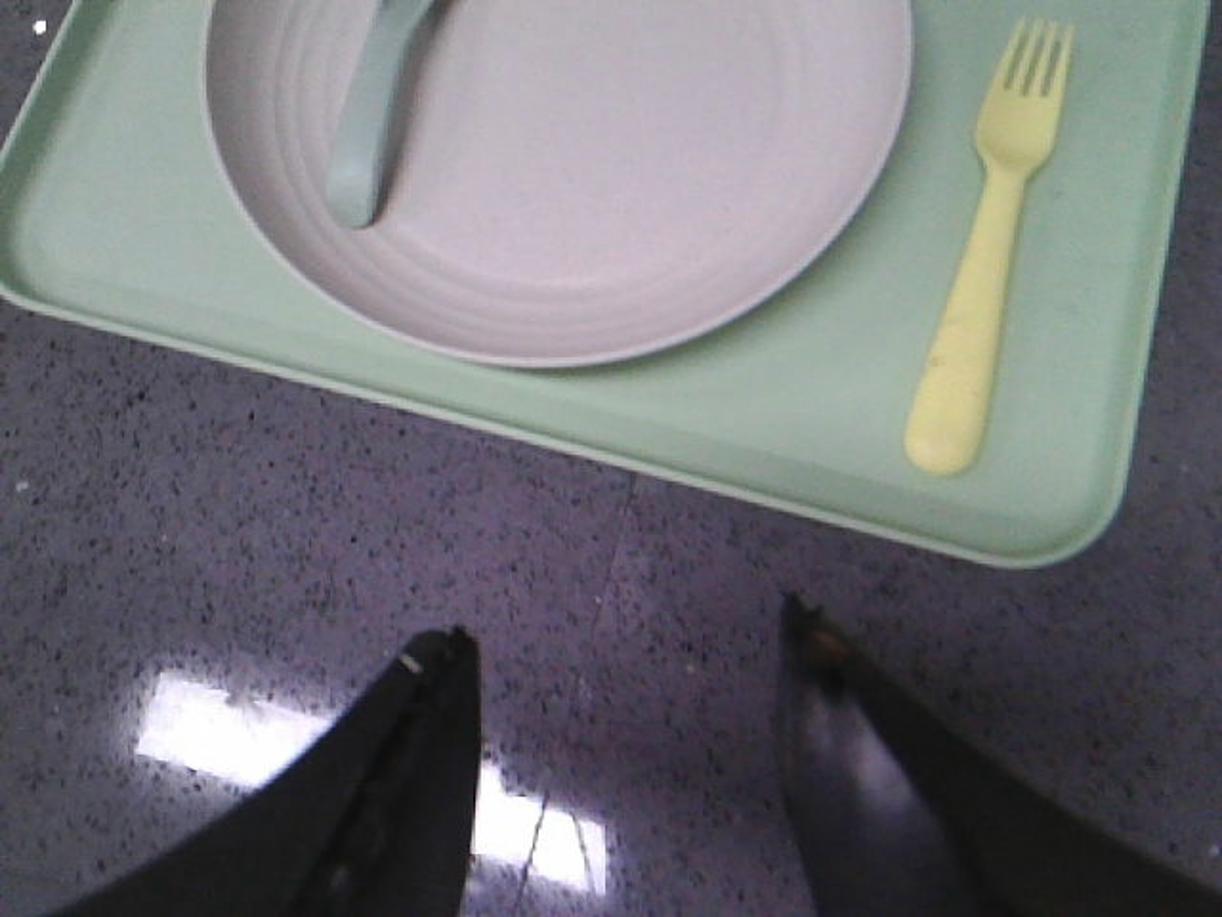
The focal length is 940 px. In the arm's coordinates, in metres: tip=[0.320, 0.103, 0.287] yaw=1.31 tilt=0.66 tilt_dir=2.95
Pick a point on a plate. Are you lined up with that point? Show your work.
Plate: at (621, 170)
Going straight down, the gripper lands at: (661, 711)
Error right in the picture ≈ -0.007 m
Error up in the picture ≈ 0.176 m
Picture right, in the arm's axes = (cos(yaw), sin(yaw)) = (cos(1.31), sin(1.31)) = (0.258, 0.966)
Picture up, in the arm's axes = (-sin(yaw), cos(yaw)) = (-0.966, 0.258)
Move = error right × picture right + error up × picture up = -0.007 × (0.258, 0.966) + 0.176 × (-0.966, 0.258) = (-0.172, 0.039) m
Goal = tip + move = (0.320, 0.103) + (-0.172, 0.039) = (0.148, 0.142) m
Distance to move = √((-0.172)² + 0.039²) = 0.176 m
Lined up (within 0.02 m)? 0.176 ≥ 0.02, so no
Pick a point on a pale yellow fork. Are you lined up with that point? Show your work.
Pale yellow fork: at (1020, 113)
Going straight down, the gripper lands at: (661, 711)
Error right in the picture ≈ 0.128 m
Error up in the picture ≈ 0.189 m
Picture right, in the arm's axes = (cos(yaw), sin(yaw)) = (cos(1.31), sin(1.31)) = (0.258, 0.966)
Picture up, in the arm's axes = (-sin(yaw), cos(yaw)) = (-0.966, 0.258)
Move = error right × picture right + error up × picture up = 0.128 × (0.258, 0.966) + 0.189 × (-0.966, 0.258) = (-0.150, 0.172) m
Goal = tip + move = (0.320, 0.103) + (-0.150, 0.172) = (0.170, 0.275) m
Distance to move = √((-0.150)² + 0.172²) = 0.228 m
Lined up (within 0.02 m)? 0.228 ≥ 0.02, so no
